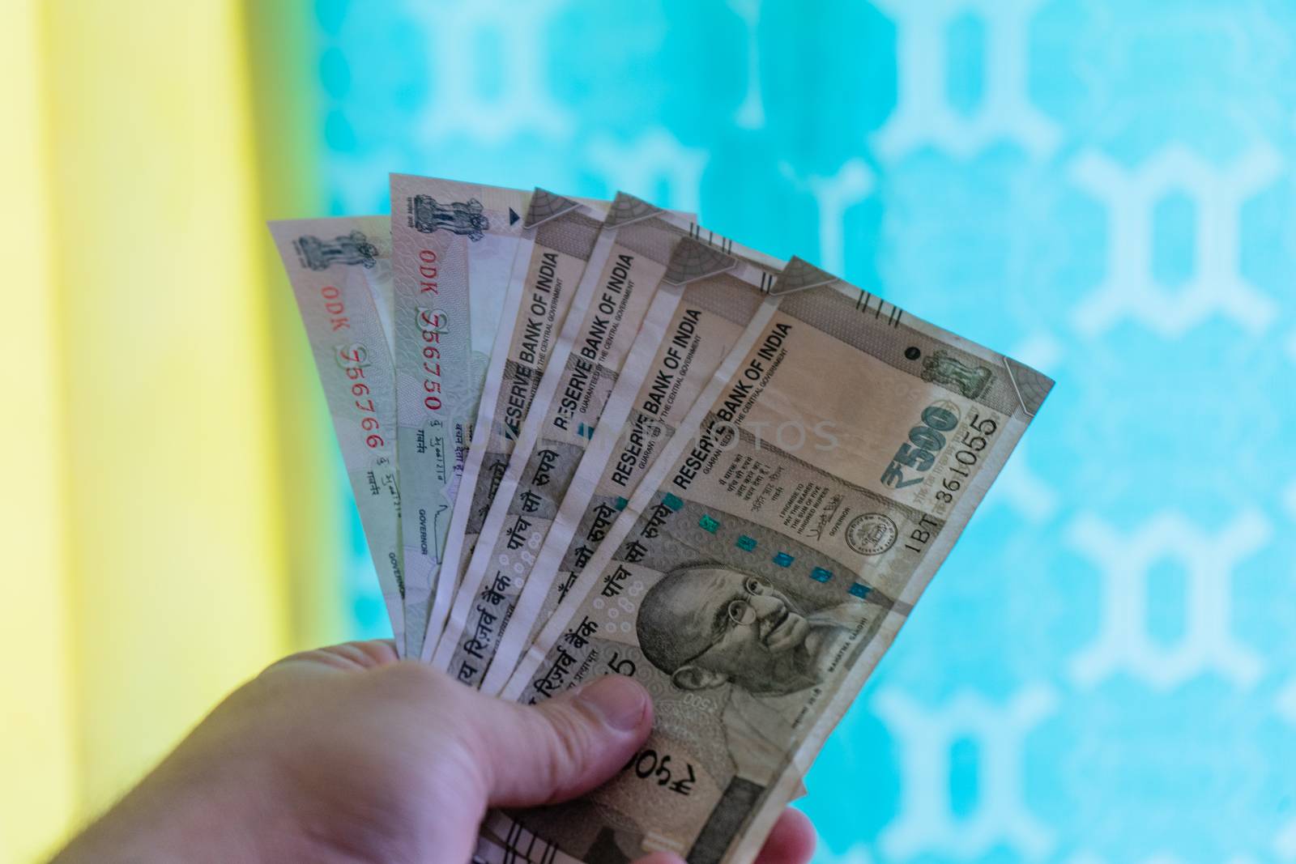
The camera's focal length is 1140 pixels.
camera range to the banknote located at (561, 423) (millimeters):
265
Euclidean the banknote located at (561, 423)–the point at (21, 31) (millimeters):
182
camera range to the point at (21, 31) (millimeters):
300
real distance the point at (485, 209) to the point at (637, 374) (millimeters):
54
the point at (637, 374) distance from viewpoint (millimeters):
263
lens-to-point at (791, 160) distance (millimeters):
337
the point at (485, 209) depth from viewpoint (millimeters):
269
